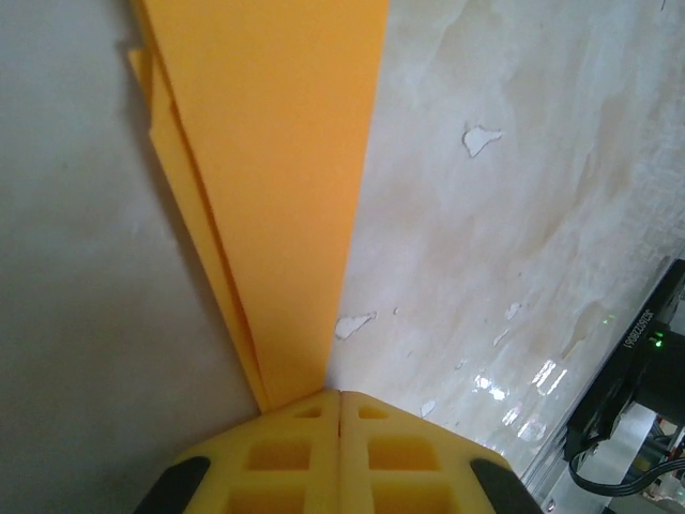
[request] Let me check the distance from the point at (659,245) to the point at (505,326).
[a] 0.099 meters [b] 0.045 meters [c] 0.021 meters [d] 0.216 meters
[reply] d
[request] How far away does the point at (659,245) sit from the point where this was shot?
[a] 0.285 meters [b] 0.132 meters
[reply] a
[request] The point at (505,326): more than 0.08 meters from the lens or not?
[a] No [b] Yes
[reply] b
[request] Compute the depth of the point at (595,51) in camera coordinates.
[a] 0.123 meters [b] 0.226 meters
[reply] a
